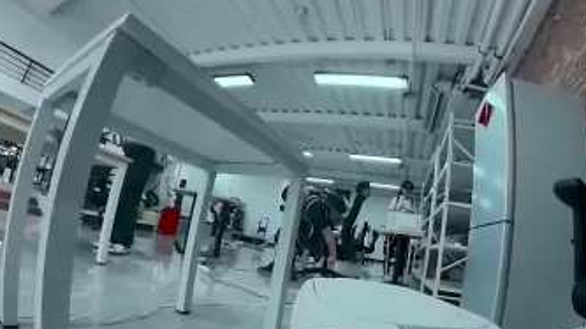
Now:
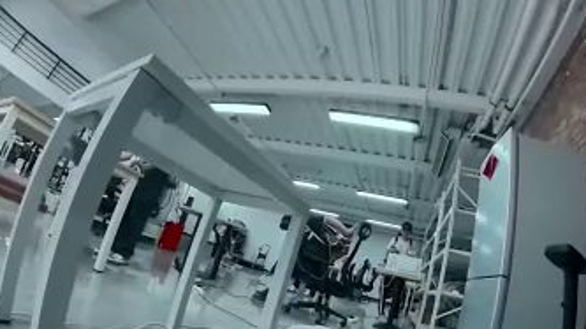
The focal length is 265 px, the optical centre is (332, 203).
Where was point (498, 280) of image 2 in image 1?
[503, 226]
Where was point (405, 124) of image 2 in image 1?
[394, 80]
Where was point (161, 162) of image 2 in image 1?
[147, 139]
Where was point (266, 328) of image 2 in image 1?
[276, 297]
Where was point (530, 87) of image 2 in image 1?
[519, 33]
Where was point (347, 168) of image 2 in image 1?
[338, 132]
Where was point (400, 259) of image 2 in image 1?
[400, 217]
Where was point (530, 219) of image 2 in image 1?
[530, 163]
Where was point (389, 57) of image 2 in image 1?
[371, 12]
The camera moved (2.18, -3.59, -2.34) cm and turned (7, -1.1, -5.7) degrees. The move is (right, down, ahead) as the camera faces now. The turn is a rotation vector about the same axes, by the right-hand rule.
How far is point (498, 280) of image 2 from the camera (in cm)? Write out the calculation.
In image 1: (503, 226)
Lens distortion: too large to triangulate
Depth by eye ~ 110.4 cm
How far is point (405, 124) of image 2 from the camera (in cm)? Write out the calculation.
In image 1: (394, 80)
Lens distortion: too large to triangulate
Depth by eye ~ 313.8 cm
